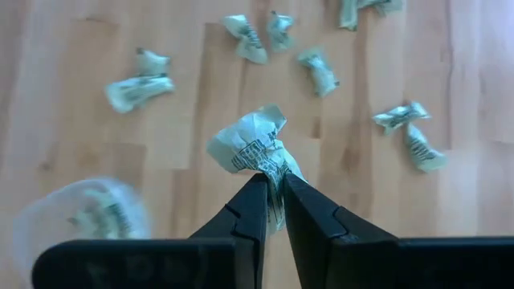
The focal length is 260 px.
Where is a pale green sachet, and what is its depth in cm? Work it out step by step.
Location: (429, 160)
Opposite edges: (406, 136), (438, 168)
Size in pixels = sqrt((438 - 406)^2 + (168 - 136)^2) = 45 px
Physical size: about 4.7 cm
Distance from the camera = focal length * physical size / size in pixels = 260 * 4.7 / 45 = 27.2 cm
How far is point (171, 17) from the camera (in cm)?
27.1
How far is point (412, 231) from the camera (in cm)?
26.8
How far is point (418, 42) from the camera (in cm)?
28.7
